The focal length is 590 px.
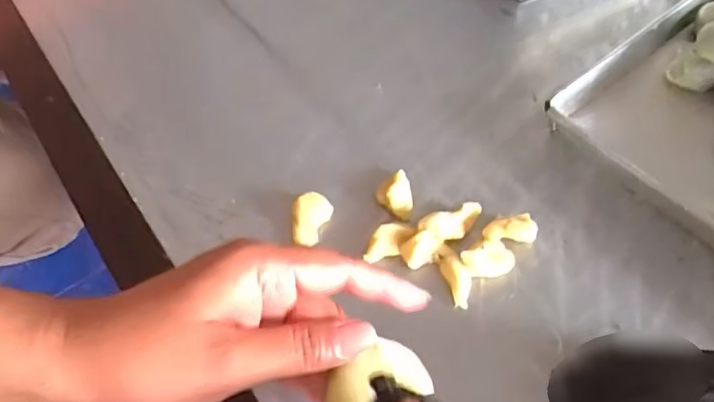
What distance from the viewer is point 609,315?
33.7cm

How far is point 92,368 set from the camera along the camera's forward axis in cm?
23.5

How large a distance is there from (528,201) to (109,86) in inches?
13.28

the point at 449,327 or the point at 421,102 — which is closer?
the point at 449,327

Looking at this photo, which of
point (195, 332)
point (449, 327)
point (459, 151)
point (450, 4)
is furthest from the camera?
point (450, 4)

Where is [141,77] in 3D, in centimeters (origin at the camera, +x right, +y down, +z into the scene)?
(-17.5, -10.1, 47.9)

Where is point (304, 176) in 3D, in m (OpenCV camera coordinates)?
(-0.036, -0.017, 0.401)

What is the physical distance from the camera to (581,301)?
34.4 cm

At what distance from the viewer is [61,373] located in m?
0.236

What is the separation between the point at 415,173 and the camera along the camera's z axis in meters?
0.401

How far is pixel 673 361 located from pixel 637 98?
0.235 metres

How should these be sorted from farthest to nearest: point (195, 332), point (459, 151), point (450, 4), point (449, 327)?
1. point (450, 4)
2. point (459, 151)
3. point (449, 327)
4. point (195, 332)

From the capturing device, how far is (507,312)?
343 mm

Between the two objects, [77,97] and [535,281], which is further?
[77,97]

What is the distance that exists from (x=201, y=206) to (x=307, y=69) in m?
0.164

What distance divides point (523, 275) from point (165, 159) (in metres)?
0.258

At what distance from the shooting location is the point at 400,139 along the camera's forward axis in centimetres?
41.7

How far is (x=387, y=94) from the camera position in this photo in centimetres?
44.7

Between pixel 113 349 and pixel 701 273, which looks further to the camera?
pixel 701 273

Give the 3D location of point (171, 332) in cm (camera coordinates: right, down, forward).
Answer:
(-7.4, 5.2, 23.5)

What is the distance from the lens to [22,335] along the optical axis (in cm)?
24.1

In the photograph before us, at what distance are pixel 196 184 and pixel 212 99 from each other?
86mm

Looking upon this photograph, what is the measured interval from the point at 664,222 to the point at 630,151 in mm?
60
